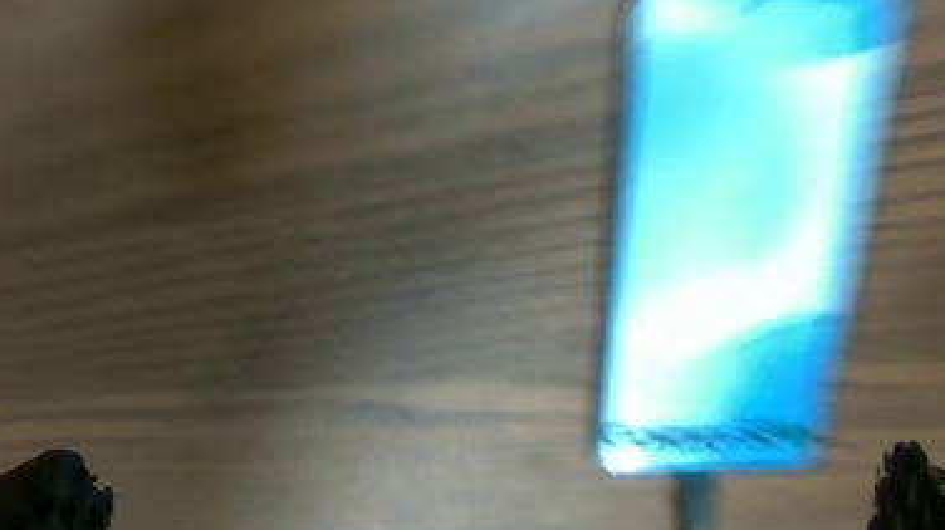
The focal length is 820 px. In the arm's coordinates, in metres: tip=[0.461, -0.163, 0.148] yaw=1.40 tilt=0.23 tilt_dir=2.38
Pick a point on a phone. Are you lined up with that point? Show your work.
Phone: at (760, 48)
Where the gripper would land: (428, 194)
Error right in the picture: about 0.091 m
Error up in the picture: about 0.043 m
Picture right, in the arm's axes = (cos(yaw), sin(yaw)) = (cos(1.40), sin(1.40)) = (0.170, 0.985)
Picture up, in the arm's axes = (-sin(yaw), cos(yaw)) = (-0.985, 0.170)
Move = error right * picture right + error up * picture up = 0.091 * (0.170, 0.985) + 0.043 * (-0.985, 0.170) = (-0.027, 0.097) m
Target = tip + move = (0.461, -0.163) + (-0.027, 0.097) = (0.434, -0.066) m
Length of the move = sqrt((-0.027)^2 + 0.097^2) = 0.101 m
Lined up (within 0.02 m)? 0.101 >= 0.02, so no
